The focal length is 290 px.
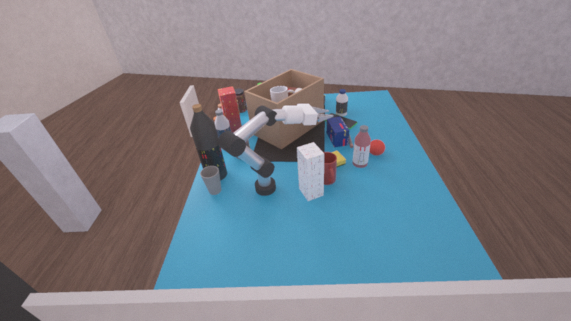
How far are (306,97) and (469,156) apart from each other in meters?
1.978

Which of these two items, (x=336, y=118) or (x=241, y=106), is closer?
(x=336, y=118)

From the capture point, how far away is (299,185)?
106.1 cm

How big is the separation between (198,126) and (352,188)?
23.15 inches

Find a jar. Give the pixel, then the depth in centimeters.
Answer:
(241,100), 151.2 centimeters

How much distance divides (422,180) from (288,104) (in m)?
0.591

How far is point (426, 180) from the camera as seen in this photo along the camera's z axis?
106.7cm

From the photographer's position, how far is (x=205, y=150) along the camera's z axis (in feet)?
3.431

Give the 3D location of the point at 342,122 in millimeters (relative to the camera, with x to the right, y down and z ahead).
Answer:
(250, -166, 1270)

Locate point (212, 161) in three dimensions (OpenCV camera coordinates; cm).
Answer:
(-27.2, 0.4, 108.1)

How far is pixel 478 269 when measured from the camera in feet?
2.591

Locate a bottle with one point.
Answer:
(361, 148)

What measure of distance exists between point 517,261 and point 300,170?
1.638m

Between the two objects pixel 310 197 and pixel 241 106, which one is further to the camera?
pixel 241 106

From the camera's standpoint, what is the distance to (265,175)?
39.48 inches

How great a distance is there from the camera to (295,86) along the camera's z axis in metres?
1.441

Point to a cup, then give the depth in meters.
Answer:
(213, 181), 1.036 meters

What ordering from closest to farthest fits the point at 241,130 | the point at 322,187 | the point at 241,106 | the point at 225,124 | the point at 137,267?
the point at 241,130 → the point at 322,187 → the point at 225,124 → the point at 241,106 → the point at 137,267

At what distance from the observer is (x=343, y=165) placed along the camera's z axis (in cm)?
116.4

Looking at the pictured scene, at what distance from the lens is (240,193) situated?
1.083 metres

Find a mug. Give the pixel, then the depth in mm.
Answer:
[329, 168], 1025 mm
